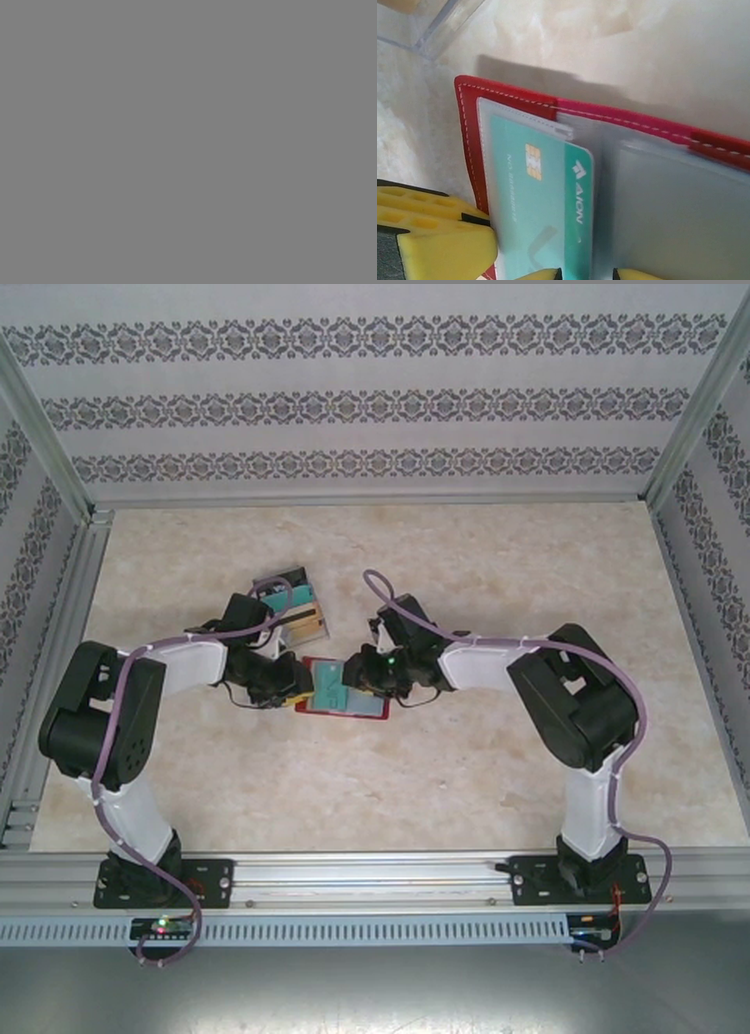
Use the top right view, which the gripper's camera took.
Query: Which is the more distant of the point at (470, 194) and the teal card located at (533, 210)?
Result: The point at (470, 194) lies farther out.
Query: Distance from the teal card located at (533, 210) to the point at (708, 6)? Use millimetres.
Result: I get 80 millimetres.
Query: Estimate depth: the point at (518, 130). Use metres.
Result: About 0.107 metres from the camera.
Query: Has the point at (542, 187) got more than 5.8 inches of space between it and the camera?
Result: nope
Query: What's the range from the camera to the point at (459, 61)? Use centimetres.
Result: The camera is 15.6 centimetres from the point at (459, 61).
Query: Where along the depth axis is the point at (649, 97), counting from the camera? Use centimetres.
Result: Roughly 8.3 centimetres from the viewpoint.
